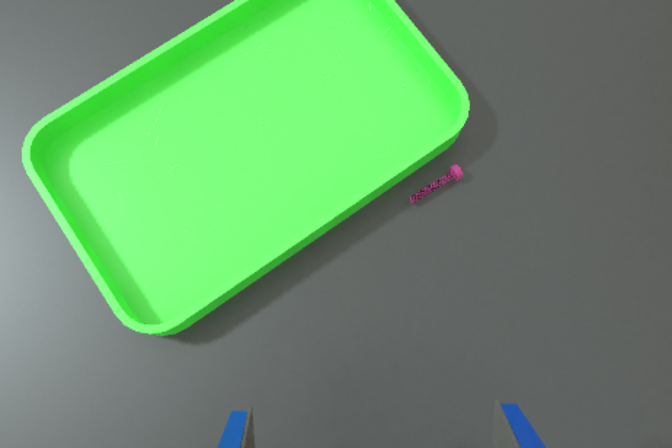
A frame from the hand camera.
Is the bolt located at the right of the gripper, in this picture?
A. No B. Yes
B.
Lining up with the tray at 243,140 — what's the left/right and up/down move for the gripper?
A. 4cm to the left / 5cm down B. 4cm to the left / 5cm up C. 4cm to the right / 5cm up D. 4cm to the right / 5cm down
B.
For a student exercise: find the displacement, in the gripper frame, from the fingertips to the spot at 201,157.
A. 6cm to the right / 5cm down / 10cm forward B. 6cm to the left / 5cm down / 10cm forward C. 6cm to the right / 5cm up / 10cm forward D. 6cm to the left / 5cm up / 10cm forward
D.
Where does the spot at 118,424 sit relative to the end effector, in its frame, along all three axes?
A. 9cm to the right / 4cm down / 5cm forward B. 9cm to the left / 4cm up / 5cm forward C. 9cm to the right / 4cm up / 5cm forward D. 9cm to the left / 4cm down / 5cm forward
D.
